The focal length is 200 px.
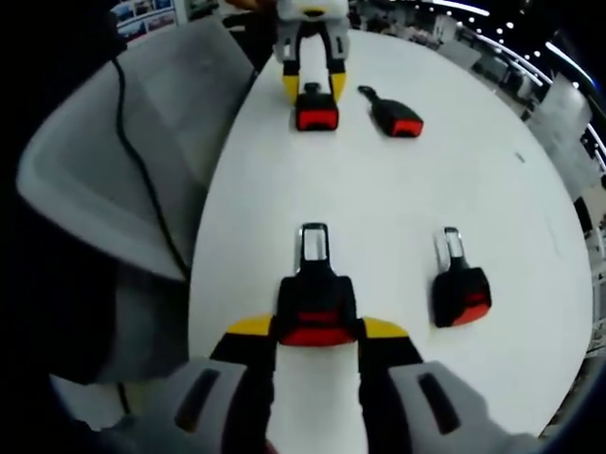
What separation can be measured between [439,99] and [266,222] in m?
0.456

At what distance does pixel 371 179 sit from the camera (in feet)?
0.614

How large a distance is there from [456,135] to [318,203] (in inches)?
11.10

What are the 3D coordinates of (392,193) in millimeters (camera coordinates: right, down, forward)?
(80, -37, 180)

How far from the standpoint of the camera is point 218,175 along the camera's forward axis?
0.624ft

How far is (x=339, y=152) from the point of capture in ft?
0.665

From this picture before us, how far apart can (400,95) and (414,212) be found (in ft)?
0.900

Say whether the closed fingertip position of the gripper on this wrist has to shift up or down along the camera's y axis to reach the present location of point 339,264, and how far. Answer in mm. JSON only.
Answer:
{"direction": "up", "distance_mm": 37}

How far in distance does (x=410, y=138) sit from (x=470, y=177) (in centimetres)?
9.9

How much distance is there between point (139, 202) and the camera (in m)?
0.116

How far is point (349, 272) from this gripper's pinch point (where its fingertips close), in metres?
0.046

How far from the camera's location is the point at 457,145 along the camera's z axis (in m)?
0.227

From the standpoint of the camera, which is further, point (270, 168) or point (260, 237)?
point (270, 168)

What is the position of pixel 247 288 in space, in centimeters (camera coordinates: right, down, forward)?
(-4.7, 4.3, 14.2)

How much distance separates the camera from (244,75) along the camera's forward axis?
28.8 cm

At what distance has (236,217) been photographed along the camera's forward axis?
0.552 feet

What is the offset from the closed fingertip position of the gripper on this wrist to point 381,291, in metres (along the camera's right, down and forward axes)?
(0.050, -0.016, 0.016)

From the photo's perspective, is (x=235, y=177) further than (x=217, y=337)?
Yes

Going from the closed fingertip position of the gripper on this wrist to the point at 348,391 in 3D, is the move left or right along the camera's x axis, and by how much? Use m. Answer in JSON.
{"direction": "right", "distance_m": 0.024}

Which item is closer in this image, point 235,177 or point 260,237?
point 260,237

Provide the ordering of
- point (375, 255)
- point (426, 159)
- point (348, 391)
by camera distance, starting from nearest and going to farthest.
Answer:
point (348, 391) → point (375, 255) → point (426, 159)

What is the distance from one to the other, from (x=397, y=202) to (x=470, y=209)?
0.334ft

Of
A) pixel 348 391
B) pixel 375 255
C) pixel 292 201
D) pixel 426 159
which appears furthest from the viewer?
pixel 426 159

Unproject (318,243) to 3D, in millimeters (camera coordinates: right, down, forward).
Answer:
(7, 9, 156)

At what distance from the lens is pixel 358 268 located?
0.149 metres

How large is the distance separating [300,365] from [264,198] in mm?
142

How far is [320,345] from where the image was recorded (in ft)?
0.366
